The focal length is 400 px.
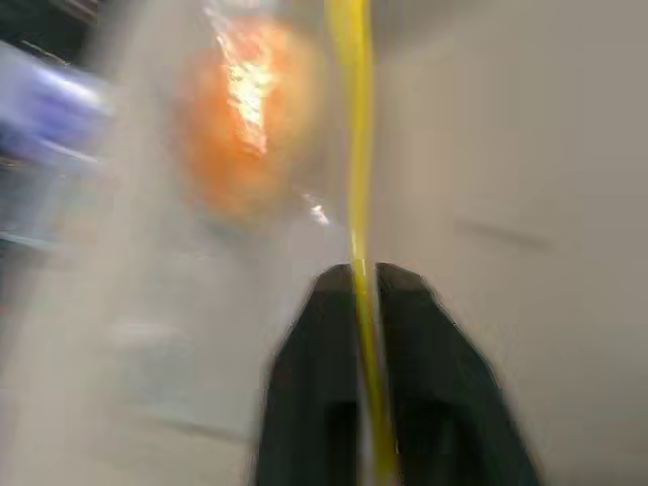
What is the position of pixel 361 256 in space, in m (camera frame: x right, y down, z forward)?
(0.011, 0.003, 0.117)

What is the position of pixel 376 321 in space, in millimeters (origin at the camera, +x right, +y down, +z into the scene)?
(10, 15, 82)

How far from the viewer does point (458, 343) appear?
0.069m

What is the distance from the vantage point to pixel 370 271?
87 millimetres

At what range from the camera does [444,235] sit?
0.372 feet

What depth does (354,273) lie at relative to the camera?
0.086m

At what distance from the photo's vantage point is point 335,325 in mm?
71

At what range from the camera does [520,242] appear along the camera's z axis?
3.96 inches

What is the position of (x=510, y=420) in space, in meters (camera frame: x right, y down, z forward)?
(0.028, 0.027, 0.061)

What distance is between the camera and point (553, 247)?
0.314 feet

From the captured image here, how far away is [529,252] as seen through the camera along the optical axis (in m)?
0.098

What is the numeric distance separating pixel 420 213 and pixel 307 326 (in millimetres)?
61

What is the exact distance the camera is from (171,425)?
0.161 m
